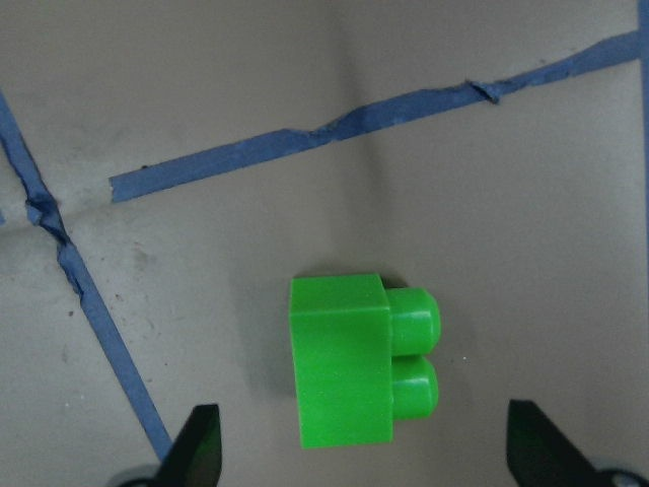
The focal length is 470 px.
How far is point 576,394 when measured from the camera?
0.734 feet

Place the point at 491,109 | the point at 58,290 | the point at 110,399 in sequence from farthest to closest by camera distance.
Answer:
1. the point at 110,399
2. the point at 58,290
3. the point at 491,109

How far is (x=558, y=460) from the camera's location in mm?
113

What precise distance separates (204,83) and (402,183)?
0.271ft

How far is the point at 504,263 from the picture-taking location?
199 millimetres

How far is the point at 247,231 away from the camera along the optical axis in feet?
0.627

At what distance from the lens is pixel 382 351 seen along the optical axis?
17.6 centimetres

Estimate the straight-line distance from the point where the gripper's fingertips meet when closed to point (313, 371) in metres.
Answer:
0.026

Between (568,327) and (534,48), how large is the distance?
0.120m

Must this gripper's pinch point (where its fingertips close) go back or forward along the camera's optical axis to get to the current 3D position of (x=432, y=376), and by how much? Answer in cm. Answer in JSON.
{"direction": "forward", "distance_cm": 3.5}

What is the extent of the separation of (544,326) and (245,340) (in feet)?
0.435

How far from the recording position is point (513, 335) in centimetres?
21.1

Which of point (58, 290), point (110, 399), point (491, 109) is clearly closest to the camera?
point (491, 109)

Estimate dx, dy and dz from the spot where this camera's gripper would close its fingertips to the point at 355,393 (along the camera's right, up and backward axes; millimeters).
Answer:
(-1, 0, -22)

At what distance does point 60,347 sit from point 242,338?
8.1cm

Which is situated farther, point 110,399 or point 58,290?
point 110,399

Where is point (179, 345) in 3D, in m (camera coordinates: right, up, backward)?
(-0.065, -0.045, -0.209)

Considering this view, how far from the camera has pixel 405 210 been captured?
0.189m

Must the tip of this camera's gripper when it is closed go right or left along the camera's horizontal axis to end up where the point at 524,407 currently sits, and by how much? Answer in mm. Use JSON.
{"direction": "right", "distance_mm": 46}

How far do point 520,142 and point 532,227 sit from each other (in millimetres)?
36

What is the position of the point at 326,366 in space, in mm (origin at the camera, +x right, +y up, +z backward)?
(0, -46, -178)

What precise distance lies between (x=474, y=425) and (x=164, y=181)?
0.594 feet

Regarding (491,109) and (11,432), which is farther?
(11,432)

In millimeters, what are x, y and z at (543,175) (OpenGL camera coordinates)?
(85, 27, -186)

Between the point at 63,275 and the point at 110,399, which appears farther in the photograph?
the point at 110,399

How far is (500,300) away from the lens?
0.205 meters

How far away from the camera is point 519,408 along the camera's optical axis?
137 millimetres
